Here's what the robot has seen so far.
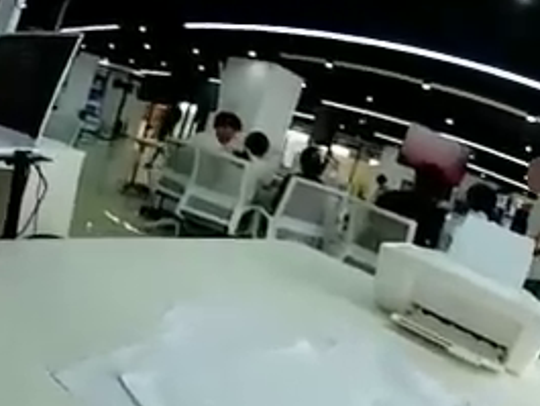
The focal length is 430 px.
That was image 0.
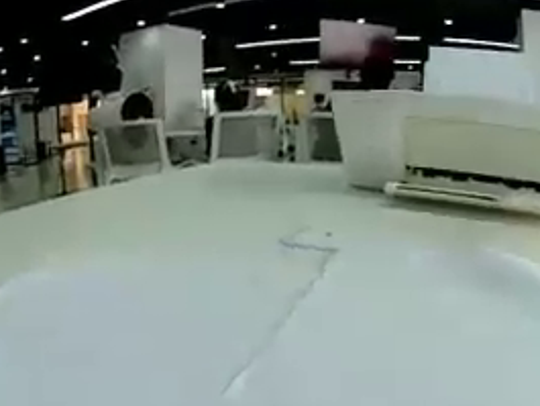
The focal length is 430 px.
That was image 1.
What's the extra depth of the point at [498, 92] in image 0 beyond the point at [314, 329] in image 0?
407.3 centimetres.

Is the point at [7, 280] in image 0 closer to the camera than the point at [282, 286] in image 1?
No.

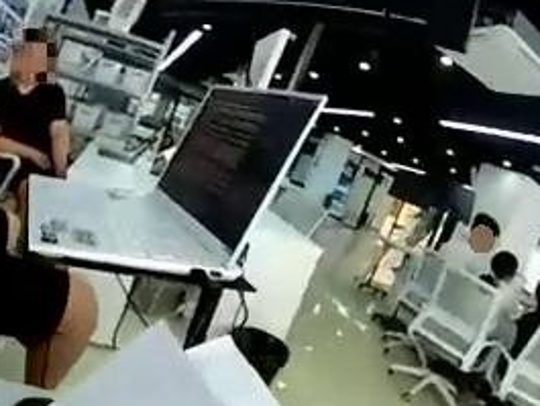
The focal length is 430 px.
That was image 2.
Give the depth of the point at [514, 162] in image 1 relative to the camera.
54.7 centimetres.

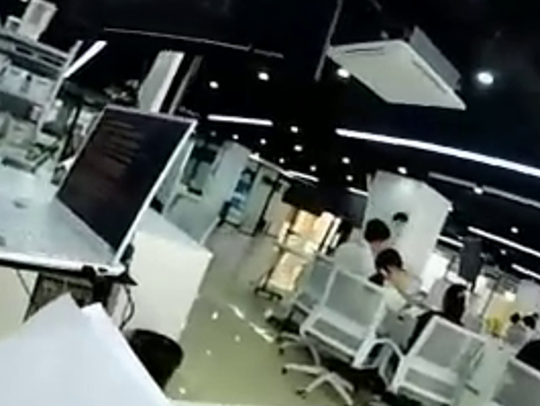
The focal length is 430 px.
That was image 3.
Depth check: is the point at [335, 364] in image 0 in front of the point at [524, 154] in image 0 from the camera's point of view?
Yes.

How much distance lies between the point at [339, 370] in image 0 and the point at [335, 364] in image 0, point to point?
1.4 centimetres.

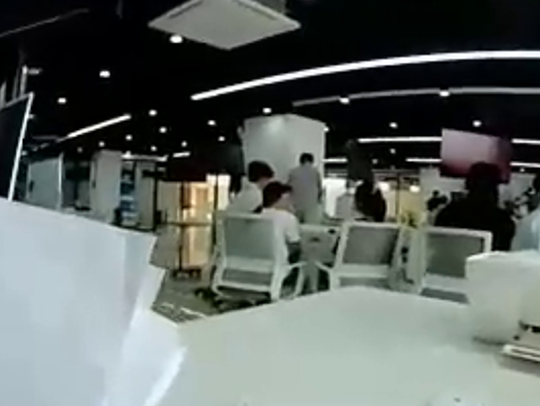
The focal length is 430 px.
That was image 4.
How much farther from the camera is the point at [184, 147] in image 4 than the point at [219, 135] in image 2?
449.3 centimetres.

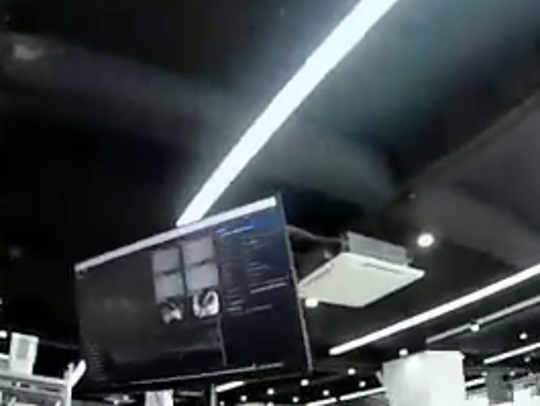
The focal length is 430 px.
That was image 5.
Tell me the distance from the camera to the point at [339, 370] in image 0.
55.2 centimetres.

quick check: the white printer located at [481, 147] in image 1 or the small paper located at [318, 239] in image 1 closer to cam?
The small paper.

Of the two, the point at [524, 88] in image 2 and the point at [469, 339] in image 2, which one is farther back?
The point at [524, 88] in image 2.

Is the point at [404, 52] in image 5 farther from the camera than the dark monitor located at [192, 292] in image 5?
Yes.

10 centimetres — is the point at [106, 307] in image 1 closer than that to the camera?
No.

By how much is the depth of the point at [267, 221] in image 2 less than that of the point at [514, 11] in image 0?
89.3 centimetres.

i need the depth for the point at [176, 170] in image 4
500.2 centimetres.

